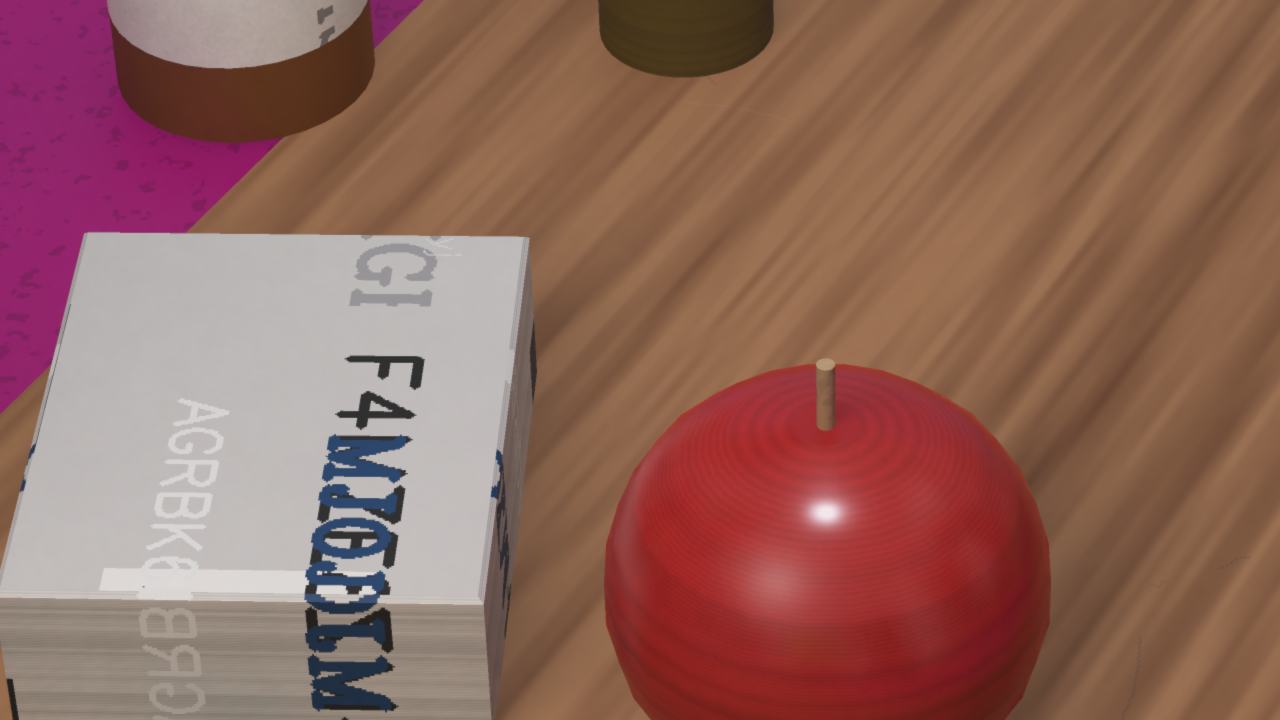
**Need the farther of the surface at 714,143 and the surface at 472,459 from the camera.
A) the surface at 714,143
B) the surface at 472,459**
A

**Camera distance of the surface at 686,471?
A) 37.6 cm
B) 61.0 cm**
B

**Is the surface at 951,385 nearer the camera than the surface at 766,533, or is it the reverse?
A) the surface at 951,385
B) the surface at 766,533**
B

